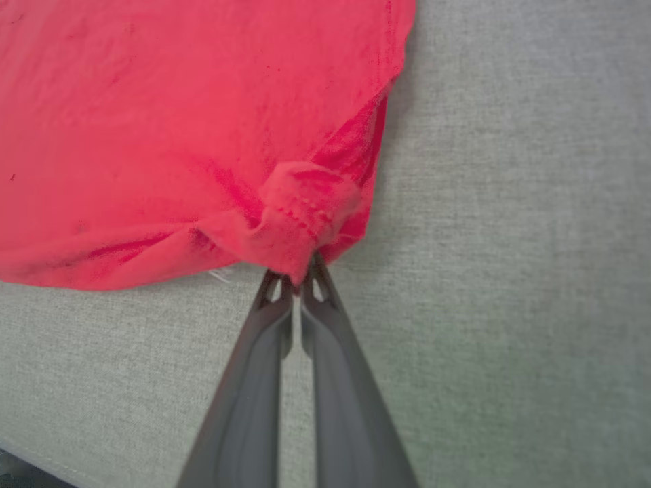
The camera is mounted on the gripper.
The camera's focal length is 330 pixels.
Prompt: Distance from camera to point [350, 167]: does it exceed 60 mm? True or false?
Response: true

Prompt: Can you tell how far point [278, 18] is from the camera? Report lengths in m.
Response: 0.163 m

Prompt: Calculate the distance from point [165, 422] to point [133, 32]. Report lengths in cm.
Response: 22.1 cm

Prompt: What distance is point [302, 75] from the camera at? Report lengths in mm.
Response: 149 mm

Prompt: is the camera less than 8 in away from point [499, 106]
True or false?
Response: true

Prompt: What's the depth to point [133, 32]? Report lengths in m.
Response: 0.190 m

